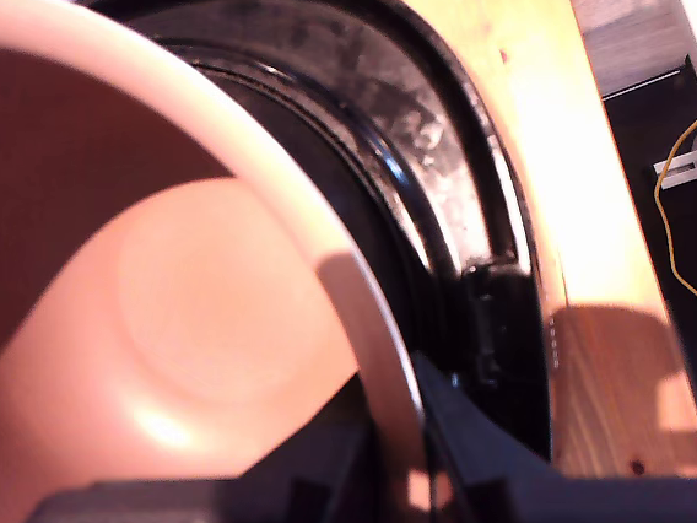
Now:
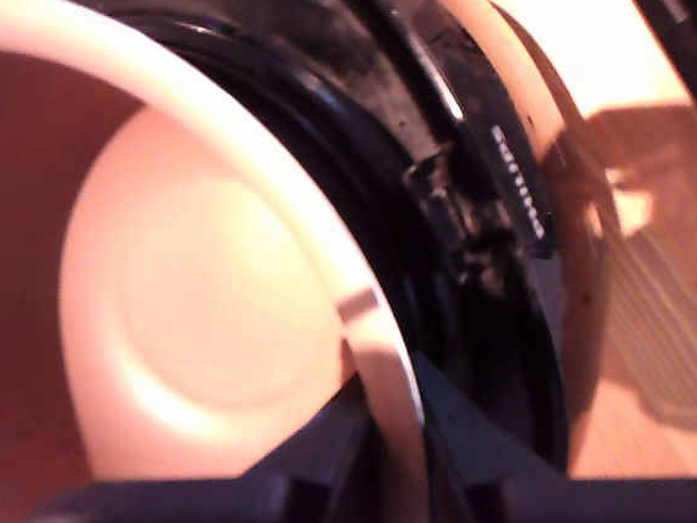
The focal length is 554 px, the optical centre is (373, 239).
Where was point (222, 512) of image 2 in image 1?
on the gripper
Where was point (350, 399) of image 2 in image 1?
on the gripper
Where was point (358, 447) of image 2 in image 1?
on the gripper
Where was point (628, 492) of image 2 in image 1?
on the gripper
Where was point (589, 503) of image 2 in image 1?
on the gripper
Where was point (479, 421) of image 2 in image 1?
on the gripper
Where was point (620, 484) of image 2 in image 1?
on the gripper
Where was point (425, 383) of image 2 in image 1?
on the gripper
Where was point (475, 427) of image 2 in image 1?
on the gripper
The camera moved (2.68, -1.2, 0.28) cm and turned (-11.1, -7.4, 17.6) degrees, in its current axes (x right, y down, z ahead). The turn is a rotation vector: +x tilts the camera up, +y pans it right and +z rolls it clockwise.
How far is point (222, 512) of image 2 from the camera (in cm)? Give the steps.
In image 1: it moves with the camera, so can't triangulate
Depth ≈ 5.5 cm
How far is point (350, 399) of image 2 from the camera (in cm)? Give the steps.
In image 1: it moves with the camera, so can't triangulate
Depth ≈ 10.5 cm
